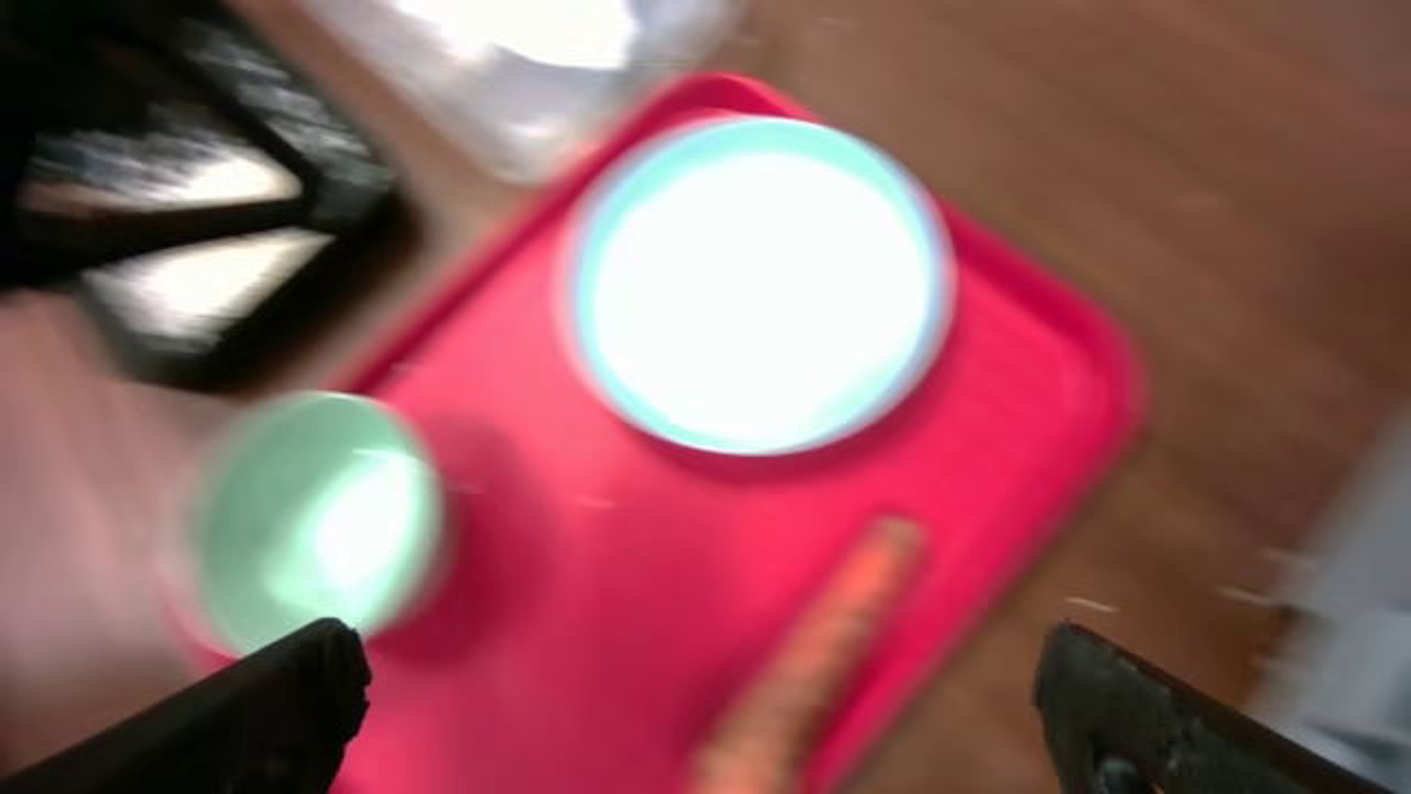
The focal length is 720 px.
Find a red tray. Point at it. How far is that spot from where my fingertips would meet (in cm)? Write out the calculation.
Where the fingertips would meet: pixel (696, 658), depth ≈ 9.5 cm
Red tray: pixel (649, 550), depth ≈ 33.7 cm
Ahead = object depth − fingertip depth = 33.7 − 9.5 = 24.2 cm
Right of the fingertips ≈ -2.3 cm
Down from the fingertips ≈ 3.8 cm
Straight-line distance = √(ahead² + right² + down²) = √(24.2² + (-2.3)² + 3.8²) = 24.6 cm
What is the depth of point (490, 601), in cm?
33.9
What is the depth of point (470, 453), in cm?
36.5
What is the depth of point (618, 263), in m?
0.385
